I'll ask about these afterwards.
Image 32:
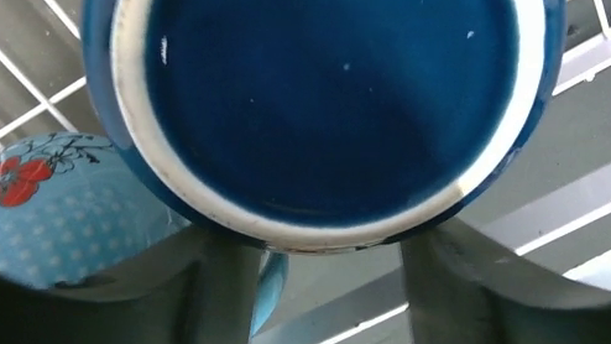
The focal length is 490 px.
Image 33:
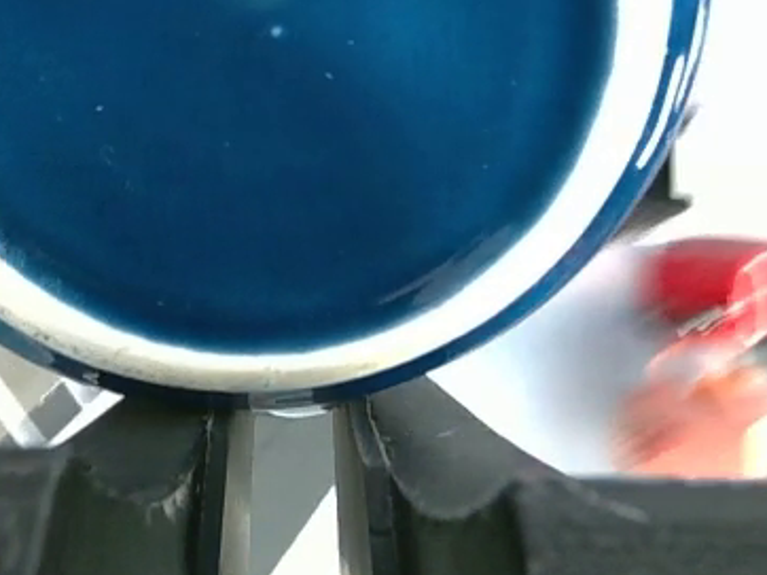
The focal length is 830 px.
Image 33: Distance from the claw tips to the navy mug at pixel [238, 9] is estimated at 7.6 centimetres.
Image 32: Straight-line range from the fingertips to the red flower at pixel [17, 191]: 8.9 centimetres.
